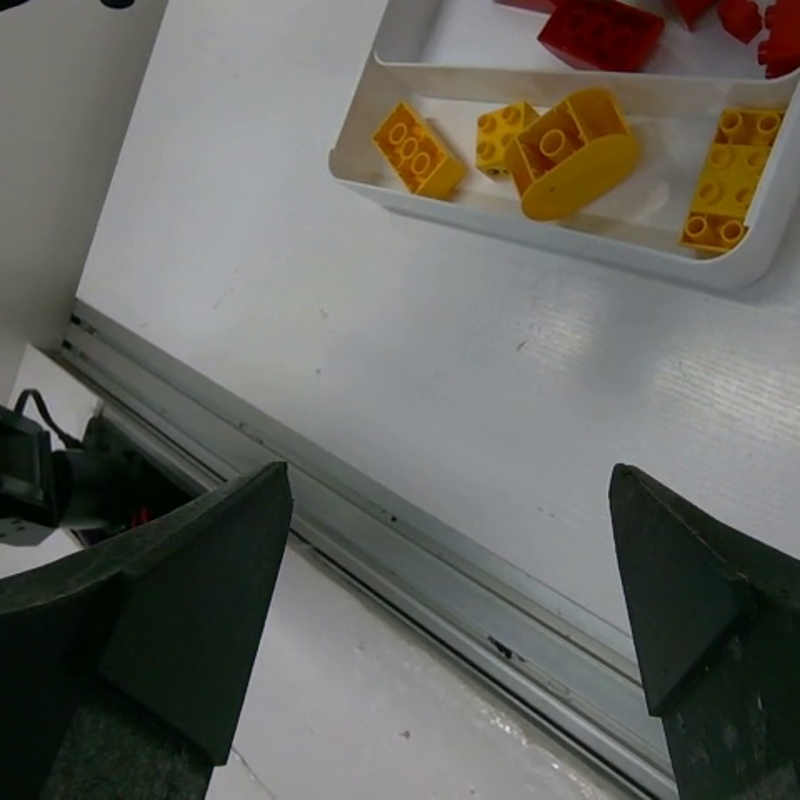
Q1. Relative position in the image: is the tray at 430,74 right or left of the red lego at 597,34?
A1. Left

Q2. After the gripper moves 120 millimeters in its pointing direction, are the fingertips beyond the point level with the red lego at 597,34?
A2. No

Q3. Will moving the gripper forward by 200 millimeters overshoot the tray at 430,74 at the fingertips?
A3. No

